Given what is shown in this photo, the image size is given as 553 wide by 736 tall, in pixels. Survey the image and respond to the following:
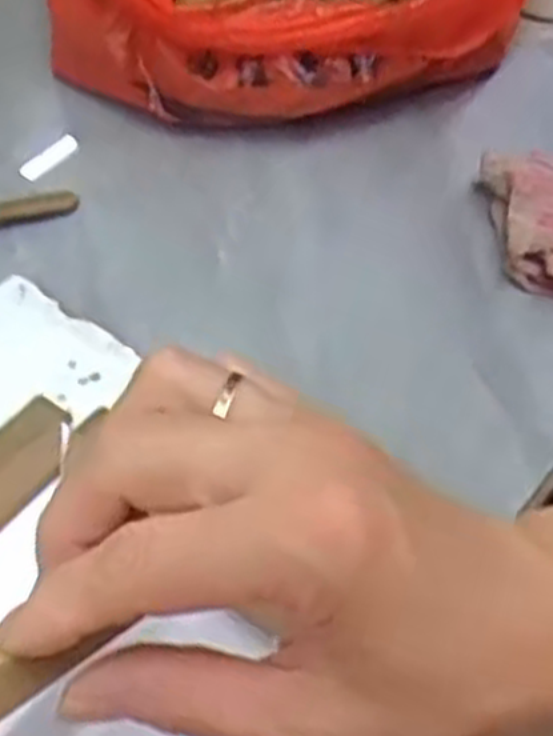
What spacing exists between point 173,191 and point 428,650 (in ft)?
1.040

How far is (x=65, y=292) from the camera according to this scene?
0.471 meters

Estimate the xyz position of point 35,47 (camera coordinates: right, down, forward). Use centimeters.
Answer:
(-13.2, -17.5, 56.9)

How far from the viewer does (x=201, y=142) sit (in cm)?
53.0

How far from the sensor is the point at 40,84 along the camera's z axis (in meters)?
0.556

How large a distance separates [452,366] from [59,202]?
0.197 m

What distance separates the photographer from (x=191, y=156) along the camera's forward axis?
20.68 inches

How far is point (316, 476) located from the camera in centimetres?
24.5

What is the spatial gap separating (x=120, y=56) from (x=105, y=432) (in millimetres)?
313

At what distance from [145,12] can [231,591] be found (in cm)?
34.0

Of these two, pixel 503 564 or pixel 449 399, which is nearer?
pixel 503 564

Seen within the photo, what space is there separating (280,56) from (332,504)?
0.313m

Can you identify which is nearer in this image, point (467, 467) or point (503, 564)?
point (503, 564)

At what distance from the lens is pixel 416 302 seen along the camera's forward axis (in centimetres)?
47.7

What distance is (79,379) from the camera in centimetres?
44.1

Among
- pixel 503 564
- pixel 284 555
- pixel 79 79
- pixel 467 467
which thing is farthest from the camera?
pixel 79 79

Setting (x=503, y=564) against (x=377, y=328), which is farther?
(x=377, y=328)

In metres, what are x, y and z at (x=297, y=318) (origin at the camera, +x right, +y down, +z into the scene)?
(0.009, -0.022, 0.472)

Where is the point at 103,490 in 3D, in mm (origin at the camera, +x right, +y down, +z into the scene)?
(-41, 29, 254)

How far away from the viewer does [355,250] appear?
1.601 feet

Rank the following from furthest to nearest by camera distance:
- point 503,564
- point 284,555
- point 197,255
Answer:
point 197,255 → point 503,564 → point 284,555

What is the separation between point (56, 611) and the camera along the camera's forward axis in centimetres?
24.8

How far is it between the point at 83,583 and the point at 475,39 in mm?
363
